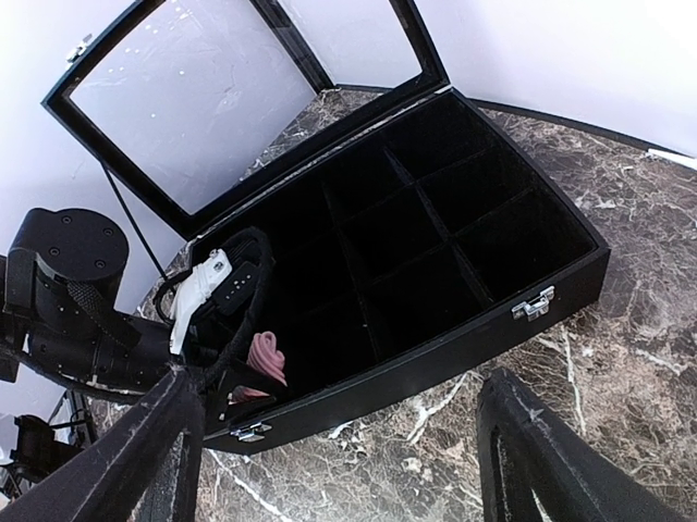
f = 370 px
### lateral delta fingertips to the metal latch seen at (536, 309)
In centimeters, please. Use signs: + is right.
11.9

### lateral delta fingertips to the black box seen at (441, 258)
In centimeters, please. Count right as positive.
7.8

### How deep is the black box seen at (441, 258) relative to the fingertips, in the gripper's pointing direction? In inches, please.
7.4

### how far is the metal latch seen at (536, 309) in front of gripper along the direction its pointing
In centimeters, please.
10.6

